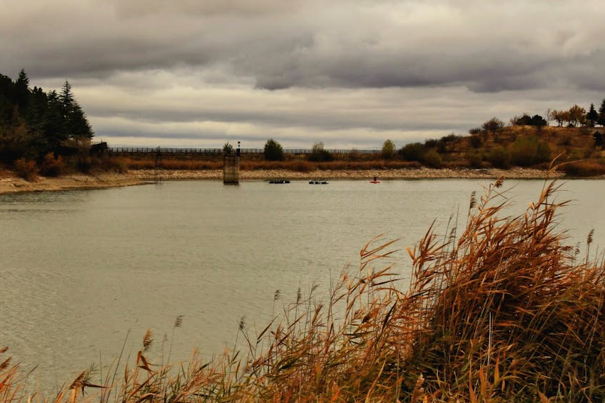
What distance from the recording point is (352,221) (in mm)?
49666

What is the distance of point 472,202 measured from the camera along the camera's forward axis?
8972 millimetres

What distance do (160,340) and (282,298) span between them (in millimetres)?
5170

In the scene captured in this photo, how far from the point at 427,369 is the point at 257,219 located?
45.6m

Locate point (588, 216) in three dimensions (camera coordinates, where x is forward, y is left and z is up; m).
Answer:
(48.20, -23.44, -1.20)

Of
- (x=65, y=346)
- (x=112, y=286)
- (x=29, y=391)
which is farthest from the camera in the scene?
(x=112, y=286)

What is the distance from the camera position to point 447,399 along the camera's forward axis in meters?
6.56

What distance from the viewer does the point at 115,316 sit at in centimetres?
1797

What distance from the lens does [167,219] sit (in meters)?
52.0

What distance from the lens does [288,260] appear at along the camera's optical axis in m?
28.8

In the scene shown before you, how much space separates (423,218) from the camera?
49411 mm

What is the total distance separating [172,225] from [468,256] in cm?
4092

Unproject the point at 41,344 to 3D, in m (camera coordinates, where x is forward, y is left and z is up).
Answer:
(14.98, 6.73, -3.69)

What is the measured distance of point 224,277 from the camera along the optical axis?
24.3 meters

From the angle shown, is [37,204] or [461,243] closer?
[461,243]

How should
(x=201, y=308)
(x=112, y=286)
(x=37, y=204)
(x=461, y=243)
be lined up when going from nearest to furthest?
(x=461, y=243)
(x=201, y=308)
(x=112, y=286)
(x=37, y=204)

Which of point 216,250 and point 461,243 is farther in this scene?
point 216,250

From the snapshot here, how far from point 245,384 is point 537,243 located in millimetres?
4299

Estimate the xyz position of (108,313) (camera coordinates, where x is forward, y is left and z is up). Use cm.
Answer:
(1845, 616, -355)

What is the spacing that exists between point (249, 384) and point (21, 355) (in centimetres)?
885

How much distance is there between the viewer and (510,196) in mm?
77368

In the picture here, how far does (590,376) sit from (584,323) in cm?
75

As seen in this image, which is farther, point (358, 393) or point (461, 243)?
point (461, 243)
